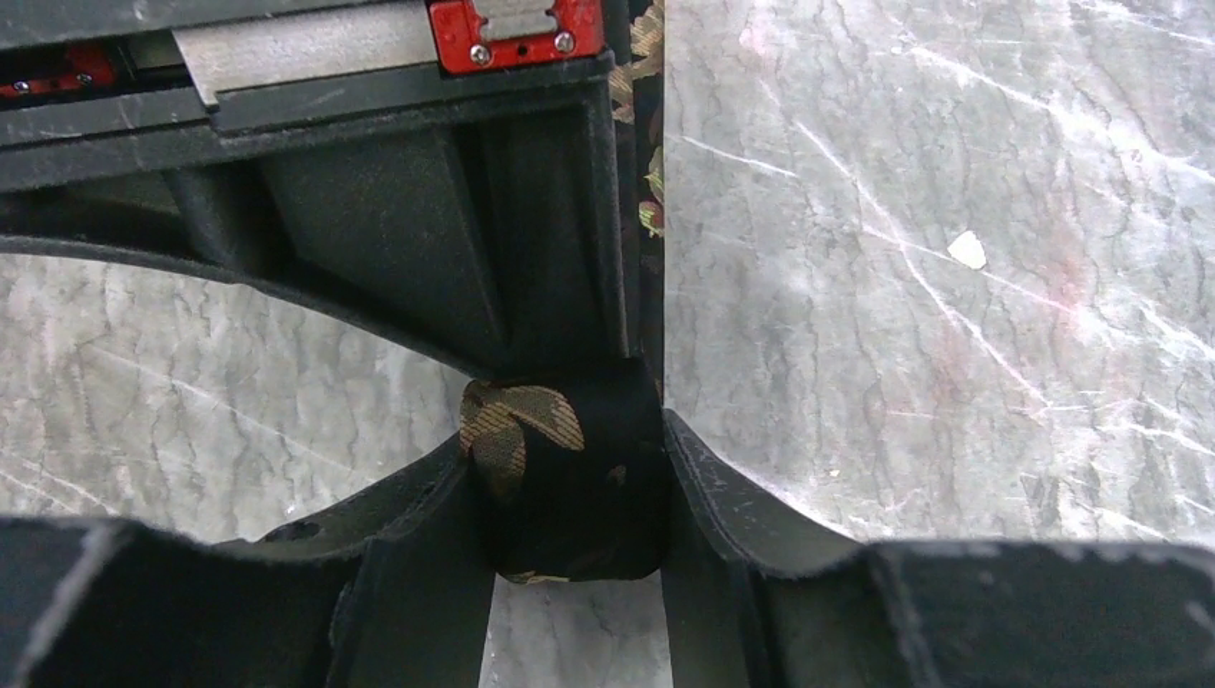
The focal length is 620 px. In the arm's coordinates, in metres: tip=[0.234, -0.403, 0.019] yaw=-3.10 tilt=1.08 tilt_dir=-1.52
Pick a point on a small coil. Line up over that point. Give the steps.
Small coil: pixel (565, 473)
Where the gripper would land: (580, 420)
Offset right in the picture ~ 0.000 m
Offset up in the picture ~ -0.012 m
Picture right, in the arm's axes = (cos(yaw), sin(yaw)) = (cos(-3.10), sin(-3.10)) = (-0.999, -0.042)
Picture up, in the arm's axes = (-sin(yaw), cos(yaw)) = (0.042, -0.999)
Move = offset right * picture right + offset up * picture up = 0.000 * (-0.999, -0.042) + (-0.012) * (0.042, -0.999) = (-0.001, 0.012) m
Target = tip + move = (0.234, -0.403) + (-0.001, 0.012) = (0.233, -0.391) m
Length of the move = sqrt((-0.001)**2 + 0.012**2) = 0.012 m
Already lined up (within 0.02 m)? 0.012 < 0.02, so yes
